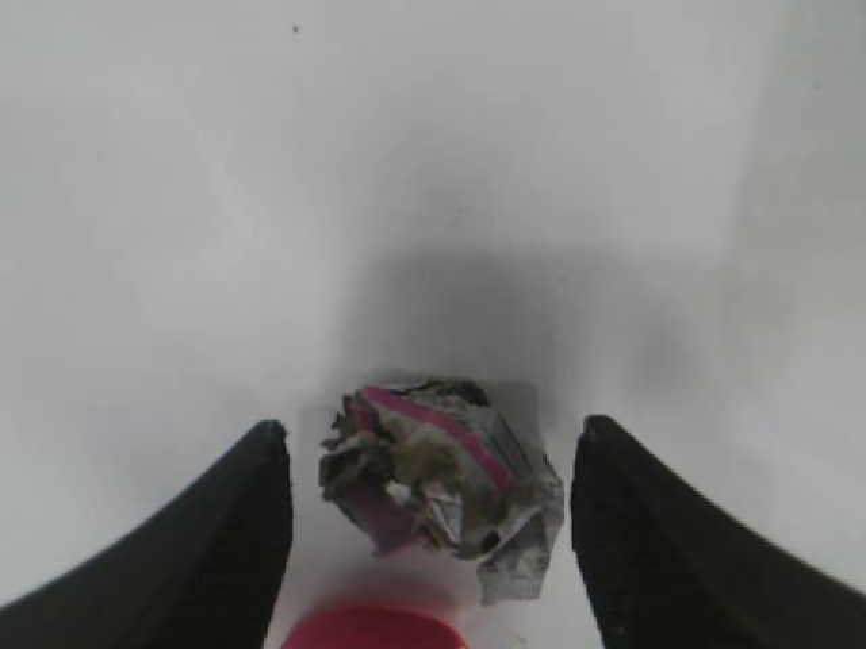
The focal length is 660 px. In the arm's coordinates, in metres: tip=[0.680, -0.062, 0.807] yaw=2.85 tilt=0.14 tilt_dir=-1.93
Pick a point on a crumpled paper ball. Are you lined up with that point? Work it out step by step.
Crumpled paper ball: at (440, 480)
Going straight down, the gripper lands at: (429, 438)
Offset right in the image ~ 0.002 m
Offset up in the image ~ 0.002 m
Image right, in the arm's axes = (cos(yaw), sin(yaw)) = (cos(2.85), sin(2.85)) = (-0.958, 0.287)
Image up, in the arm's axes = (-sin(yaw), cos(yaw)) = (-0.287, -0.958)
Move = offset right * image right + offset up * image up = 0.002 * (-0.958, 0.287) + 0.002 * (-0.287, -0.958) = (-0.002, -0.001) m
Goal = tip + move = (0.680, -0.062) + (-0.002, -0.001) = (0.678, -0.063) m
Length of the move = sqrt((-0.002)**2 + (-0.001)**2) = 0.002 m
Lined up (within 0.02 m)? 0.002 < 0.02, so yes
